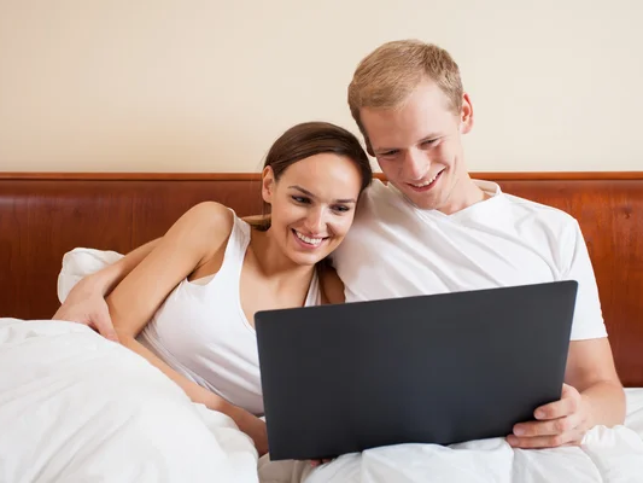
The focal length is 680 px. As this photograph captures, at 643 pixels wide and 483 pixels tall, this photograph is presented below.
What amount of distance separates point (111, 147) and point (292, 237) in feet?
2.77

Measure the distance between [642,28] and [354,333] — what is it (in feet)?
4.80

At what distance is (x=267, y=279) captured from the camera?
4.94 ft

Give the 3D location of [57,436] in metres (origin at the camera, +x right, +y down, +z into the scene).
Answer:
(-0.36, 0.27, 0.95)

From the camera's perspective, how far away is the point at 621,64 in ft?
6.31

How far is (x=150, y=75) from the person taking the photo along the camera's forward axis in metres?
1.96

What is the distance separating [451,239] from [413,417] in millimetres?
493

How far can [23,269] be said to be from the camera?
1852 millimetres

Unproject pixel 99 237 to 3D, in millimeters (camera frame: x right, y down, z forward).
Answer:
(-596, -11, 1848)

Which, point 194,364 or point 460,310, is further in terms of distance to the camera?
point 194,364

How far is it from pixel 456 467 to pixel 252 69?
1.31 meters

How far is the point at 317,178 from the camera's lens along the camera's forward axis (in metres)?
1.35

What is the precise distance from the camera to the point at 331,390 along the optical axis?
103 cm

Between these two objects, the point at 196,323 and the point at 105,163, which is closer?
the point at 196,323

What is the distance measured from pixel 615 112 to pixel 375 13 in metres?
0.74

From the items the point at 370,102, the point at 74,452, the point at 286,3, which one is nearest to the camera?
the point at 74,452

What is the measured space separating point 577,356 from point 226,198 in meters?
0.97

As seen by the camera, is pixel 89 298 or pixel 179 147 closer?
pixel 89 298

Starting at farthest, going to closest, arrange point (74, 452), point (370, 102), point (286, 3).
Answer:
point (286, 3), point (370, 102), point (74, 452)

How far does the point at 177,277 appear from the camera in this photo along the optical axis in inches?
56.6

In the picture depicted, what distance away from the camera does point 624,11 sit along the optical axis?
1909 millimetres

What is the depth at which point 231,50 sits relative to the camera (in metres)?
1.94

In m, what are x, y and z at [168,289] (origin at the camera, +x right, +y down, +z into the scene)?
(-0.32, 0.10, 1.43)
